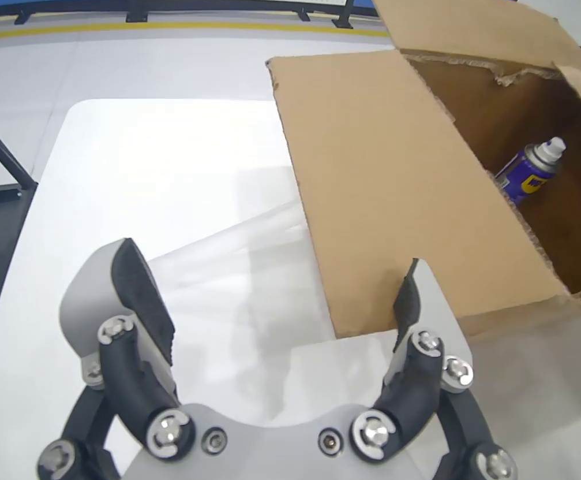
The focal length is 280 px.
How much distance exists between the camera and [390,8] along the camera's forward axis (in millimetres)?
271

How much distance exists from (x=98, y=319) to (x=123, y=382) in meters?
0.02

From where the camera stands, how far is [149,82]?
55.66 inches

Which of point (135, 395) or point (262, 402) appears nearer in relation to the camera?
point (135, 395)

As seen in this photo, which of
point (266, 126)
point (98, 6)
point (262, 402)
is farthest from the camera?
point (98, 6)

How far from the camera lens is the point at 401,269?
14.0 cm

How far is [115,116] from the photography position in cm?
36.6

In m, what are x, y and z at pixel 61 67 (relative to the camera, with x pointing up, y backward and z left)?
(0.939, -1.360, 1.239)

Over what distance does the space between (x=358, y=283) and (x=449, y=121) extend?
0.489 feet

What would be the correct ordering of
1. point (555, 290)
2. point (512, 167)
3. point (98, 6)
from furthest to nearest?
point (98, 6)
point (512, 167)
point (555, 290)

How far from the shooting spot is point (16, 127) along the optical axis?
1102mm

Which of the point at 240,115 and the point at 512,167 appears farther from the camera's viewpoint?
the point at 240,115

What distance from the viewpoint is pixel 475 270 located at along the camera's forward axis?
0.14 m

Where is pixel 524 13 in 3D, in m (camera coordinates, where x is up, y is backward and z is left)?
(0.289, -0.336, -0.299)

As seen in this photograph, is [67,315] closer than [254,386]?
Yes

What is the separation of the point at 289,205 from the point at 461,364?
278 millimetres

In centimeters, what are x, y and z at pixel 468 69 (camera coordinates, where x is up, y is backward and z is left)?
(16.8, -27.2, -17.4)

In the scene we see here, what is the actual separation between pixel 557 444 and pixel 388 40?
2590 mm

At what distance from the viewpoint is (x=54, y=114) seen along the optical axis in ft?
3.87

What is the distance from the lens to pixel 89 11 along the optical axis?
1649mm

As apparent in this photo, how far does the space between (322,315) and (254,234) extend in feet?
0.38

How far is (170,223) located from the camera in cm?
30.0

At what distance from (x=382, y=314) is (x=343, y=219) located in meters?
0.05
